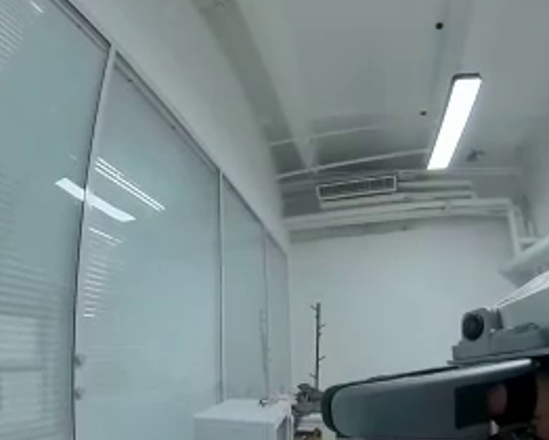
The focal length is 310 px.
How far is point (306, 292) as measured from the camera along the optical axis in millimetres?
3531

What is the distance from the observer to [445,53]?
2.373m

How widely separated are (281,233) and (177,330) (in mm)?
2308

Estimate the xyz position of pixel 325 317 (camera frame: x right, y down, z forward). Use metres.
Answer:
(0.583, 1.045, 3.368)

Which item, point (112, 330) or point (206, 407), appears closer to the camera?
point (112, 330)

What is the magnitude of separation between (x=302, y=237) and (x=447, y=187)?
1.703 meters

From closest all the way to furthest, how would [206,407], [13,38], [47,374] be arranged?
[47,374], [13,38], [206,407]

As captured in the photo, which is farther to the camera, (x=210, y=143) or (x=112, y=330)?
(x=210, y=143)

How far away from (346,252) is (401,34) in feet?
7.327

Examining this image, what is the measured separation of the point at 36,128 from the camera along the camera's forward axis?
2.485ft

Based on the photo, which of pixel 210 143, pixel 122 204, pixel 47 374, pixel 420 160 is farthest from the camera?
pixel 420 160

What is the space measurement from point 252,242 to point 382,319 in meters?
1.783

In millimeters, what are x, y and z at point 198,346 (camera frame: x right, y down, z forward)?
(-354, 589, 1369)

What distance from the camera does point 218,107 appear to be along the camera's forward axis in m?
2.187

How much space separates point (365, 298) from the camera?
3390 mm

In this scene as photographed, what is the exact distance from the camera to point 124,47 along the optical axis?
1216 millimetres

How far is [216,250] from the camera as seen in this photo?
1781mm

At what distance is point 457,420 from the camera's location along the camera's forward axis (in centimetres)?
11.6

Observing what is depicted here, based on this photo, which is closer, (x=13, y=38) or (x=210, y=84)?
(x=13, y=38)

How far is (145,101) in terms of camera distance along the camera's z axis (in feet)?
4.438

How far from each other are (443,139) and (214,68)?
1758mm

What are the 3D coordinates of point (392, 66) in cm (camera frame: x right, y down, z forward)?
(95.4, -125.7, 254.3)

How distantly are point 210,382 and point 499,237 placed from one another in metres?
3.597
